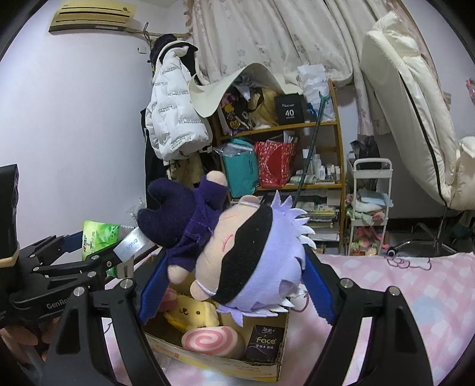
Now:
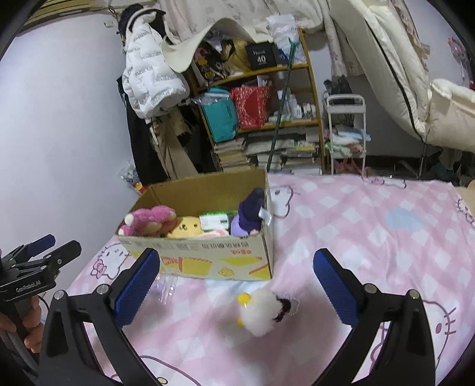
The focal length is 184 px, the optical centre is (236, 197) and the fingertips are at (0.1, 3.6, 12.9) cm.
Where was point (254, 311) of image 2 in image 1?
out of view
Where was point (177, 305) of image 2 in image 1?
out of view
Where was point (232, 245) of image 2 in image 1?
[239, 366]
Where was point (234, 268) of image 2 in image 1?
[237, 373]
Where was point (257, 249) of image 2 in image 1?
[268, 371]
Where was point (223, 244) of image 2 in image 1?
[229, 364]
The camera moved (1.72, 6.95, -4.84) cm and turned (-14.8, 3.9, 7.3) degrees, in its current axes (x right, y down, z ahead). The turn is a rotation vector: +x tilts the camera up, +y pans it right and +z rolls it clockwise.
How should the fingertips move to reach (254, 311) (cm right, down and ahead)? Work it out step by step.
Same point in image 1: out of view, so can't triangulate
Depth by eye ≈ 17.8 cm
Right of the camera ≈ 2.0 cm
Down from the camera ≈ 12.9 cm
From the fingertips = (right, down, depth) − fingertips = (2.0, 12.9, 17.8) − (0.1, 3.6, 12.9) = (1.9, 9.3, 4.9) cm
Between the fingers? no
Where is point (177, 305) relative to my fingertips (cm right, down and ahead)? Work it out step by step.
Same point in image 1: out of view, so can't triangulate
Depth by eye ≈ 24.8 cm
Right of the camera ≈ -9.6 cm
Down from the camera ≈ 17.6 cm
From the fingertips = (right, down, depth) − fingertips = (-9.6, 17.6, 24.8) − (0.1, 3.6, 12.9) = (-9.7, 14.0, 11.9) cm
Between the fingers? no
